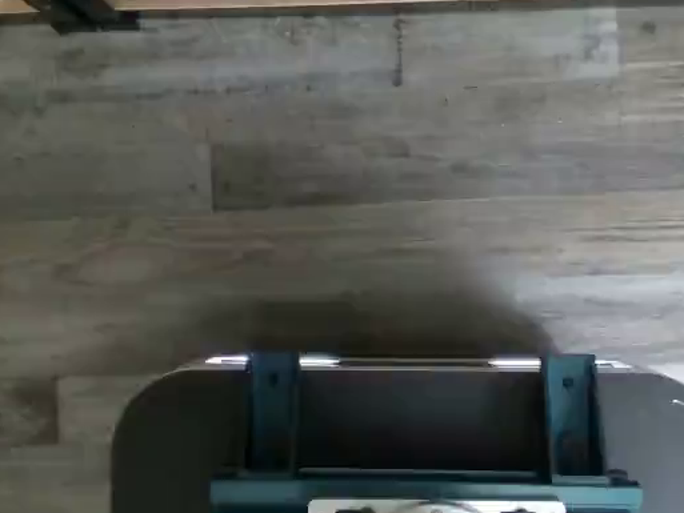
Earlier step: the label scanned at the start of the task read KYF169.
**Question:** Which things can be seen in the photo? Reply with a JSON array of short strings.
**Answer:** ["wood-look plank surface", "dark rounded panel", "teal metal mount", "light-coloured plate", "tan edge at the top", "black piece at the top left"]

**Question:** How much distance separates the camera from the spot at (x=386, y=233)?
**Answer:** 98.3 cm.

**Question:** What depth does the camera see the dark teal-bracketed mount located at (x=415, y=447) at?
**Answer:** 64.9 cm.

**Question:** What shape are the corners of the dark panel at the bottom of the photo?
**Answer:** The corners of the dark panel are rounded.

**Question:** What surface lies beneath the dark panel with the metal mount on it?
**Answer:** A greyish wood-look plank surface lies beneath the dark panel.

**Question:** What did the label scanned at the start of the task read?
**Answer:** The label read KYF169.

